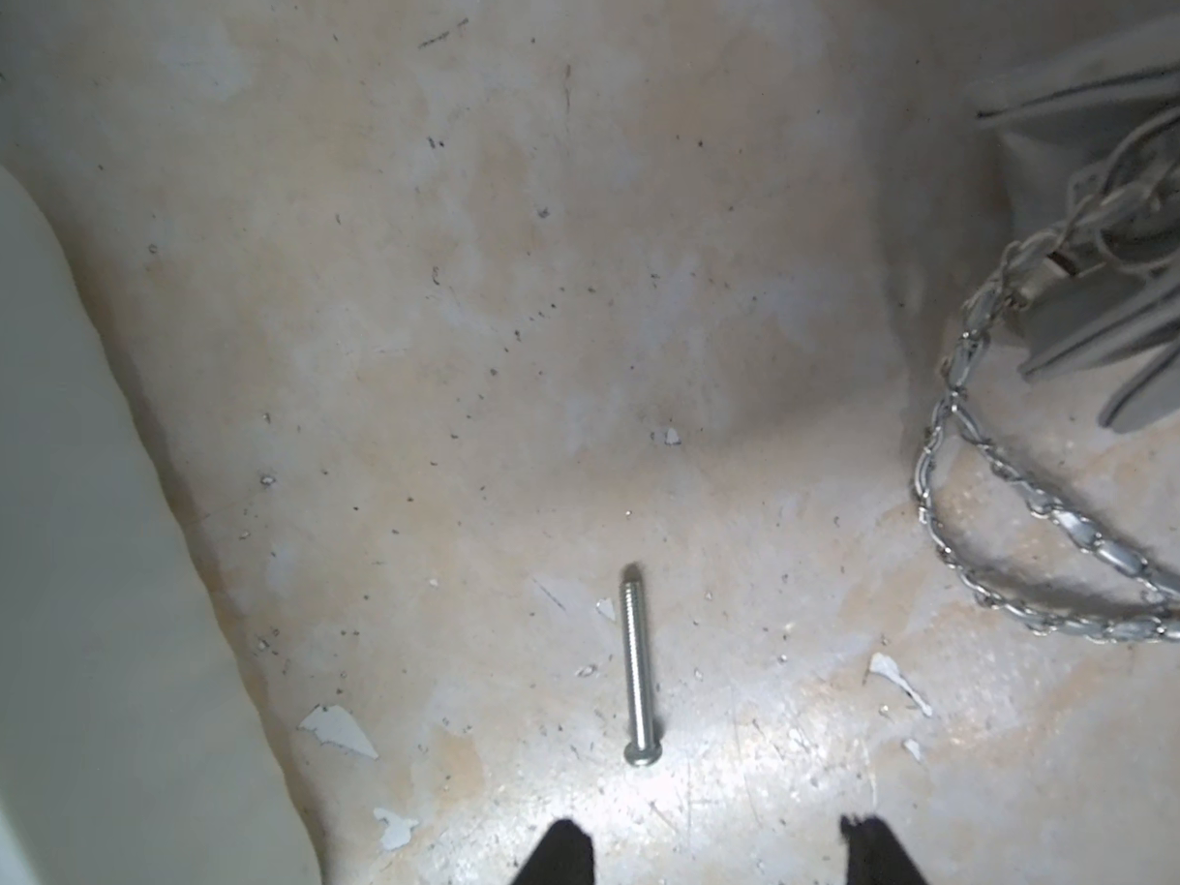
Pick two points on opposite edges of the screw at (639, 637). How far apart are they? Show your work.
True size ≈ 4.6 cm
Endpoints: (638, 567), (643, 765)
Size in the image = √((643 - 638)² + (765 - 567)²) = 198 px
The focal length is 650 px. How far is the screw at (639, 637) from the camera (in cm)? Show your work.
Distance from the camera = focal length × true size / size in the image = 650 × 4.6 / 198 = 15.1 cm
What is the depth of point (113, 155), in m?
0.151
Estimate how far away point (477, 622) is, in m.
0.163
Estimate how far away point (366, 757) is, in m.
0.170
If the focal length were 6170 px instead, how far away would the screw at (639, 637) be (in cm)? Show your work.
Distance from the camera = focal length × true size / size in the image = 6170 × 4.6 / 198 = 143.3 cm
